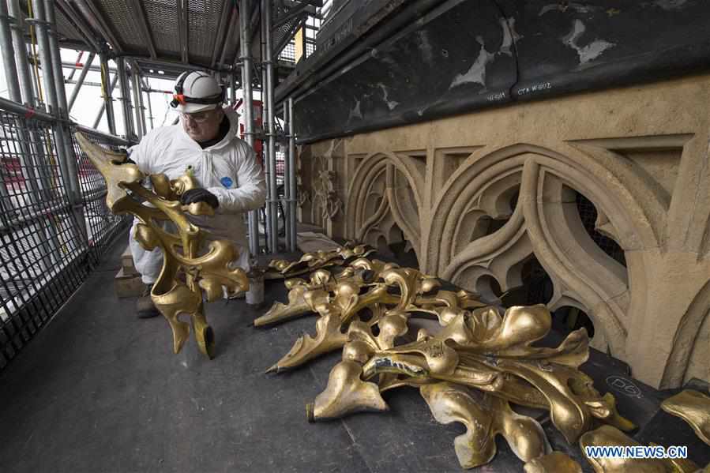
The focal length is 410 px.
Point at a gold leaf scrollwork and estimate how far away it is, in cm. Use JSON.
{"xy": [177, 248], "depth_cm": 170.0}
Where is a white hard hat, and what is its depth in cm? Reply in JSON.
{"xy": [197, 92], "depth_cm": 200.6}
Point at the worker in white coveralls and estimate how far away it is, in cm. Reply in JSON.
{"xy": [208, 166], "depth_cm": 223.6}
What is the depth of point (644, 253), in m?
1.510
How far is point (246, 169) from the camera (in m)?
2.357
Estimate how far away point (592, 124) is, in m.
1.626
